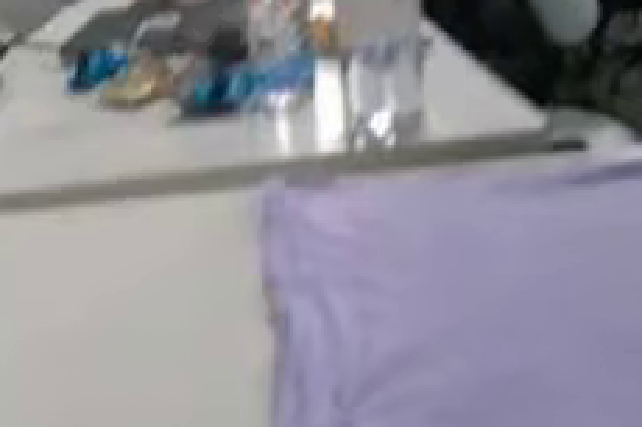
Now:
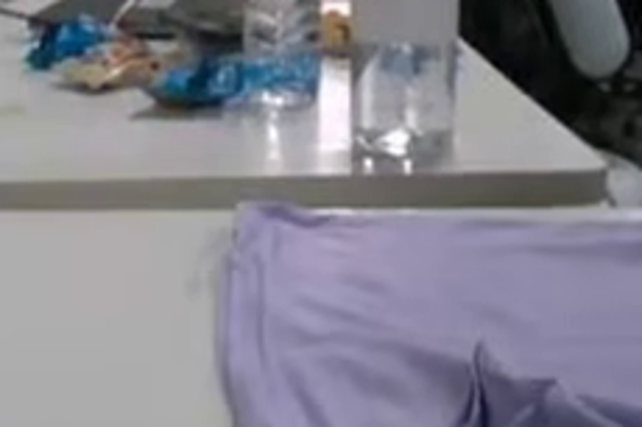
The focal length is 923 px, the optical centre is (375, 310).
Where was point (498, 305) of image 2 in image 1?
[459, 229]
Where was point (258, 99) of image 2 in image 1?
[266, 98]
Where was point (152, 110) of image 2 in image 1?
[181, 117]
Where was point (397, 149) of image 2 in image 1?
[382, 127]
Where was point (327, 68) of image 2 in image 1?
[320, 66]
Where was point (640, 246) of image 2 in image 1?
[565, 180]
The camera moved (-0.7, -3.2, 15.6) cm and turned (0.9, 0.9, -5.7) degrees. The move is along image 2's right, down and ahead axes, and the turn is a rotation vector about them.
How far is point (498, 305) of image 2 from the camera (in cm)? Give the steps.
Match in image 1: (459, 229)
Lens distortion: small
With the camera's turn undone = (459, 229) rotated by (-0.9, -0.9, 5.7) degrees = (451, 252)
Disparity in y = 252 - 305 = -53 px
Pixels from centre = 252 - 310 = -58 px
Depth = (focal length × move down - pixels from centre × move ahead) / disparity = (923 × (-3.2) - (-58) × 15.6) / (-53) = (-2953.6 - (-904.8)) / (-53) = -2048.8 / (-53) = 38.7 cm
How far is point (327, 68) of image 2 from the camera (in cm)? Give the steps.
Match in image 1: (320, 66)
Lens distortion: small
With the camera's turn undone = (320, 66) rotated by (-0.9, -0.9, 5.7) degrees = (329, 76)
Disparity in y = 76 - 68 = 8 px, too small to triangulate
Estimated depth ≈ 85.6 cm
